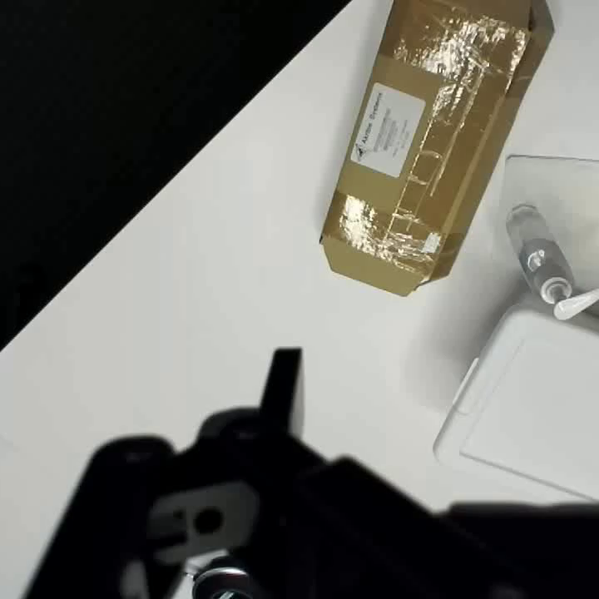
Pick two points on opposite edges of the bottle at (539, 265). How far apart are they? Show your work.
Real size ≈ 4.4 cm
Edges: (525, 278), (561, 249)
Size in pixels = √((561 − 525)² + (278 − 249)²) = 46 px
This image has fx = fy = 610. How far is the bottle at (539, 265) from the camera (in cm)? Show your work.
Depth = focal length × real size / size in pixels = 610 × 4.4 / 46 = 58.3 cm
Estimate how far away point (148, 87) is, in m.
1.38
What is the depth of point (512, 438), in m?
0.63
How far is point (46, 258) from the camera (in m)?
1.61
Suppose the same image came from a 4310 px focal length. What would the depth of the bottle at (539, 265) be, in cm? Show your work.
Depth = focal length × real size / size in pixels = 4310 × 4.4 / 46 = 412.3 cm
